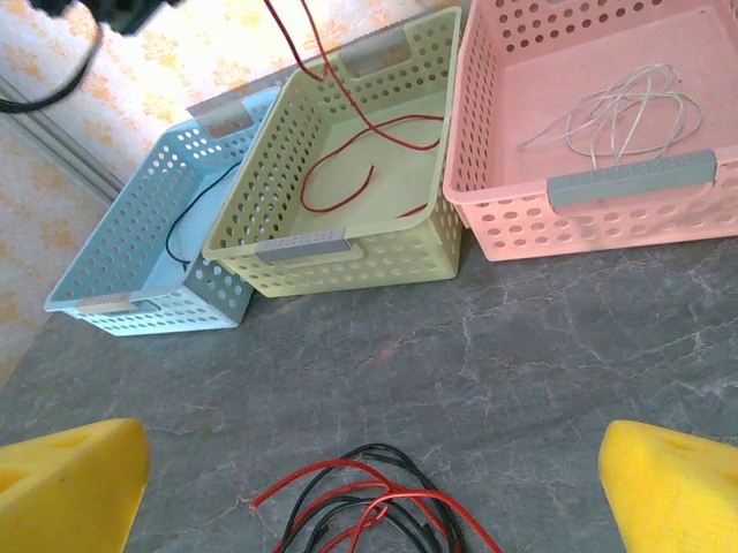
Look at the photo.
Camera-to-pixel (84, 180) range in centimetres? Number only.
75.6
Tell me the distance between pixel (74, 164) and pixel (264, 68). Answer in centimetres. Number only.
40.0
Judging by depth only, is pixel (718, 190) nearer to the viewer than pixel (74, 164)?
yes
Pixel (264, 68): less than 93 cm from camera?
yes
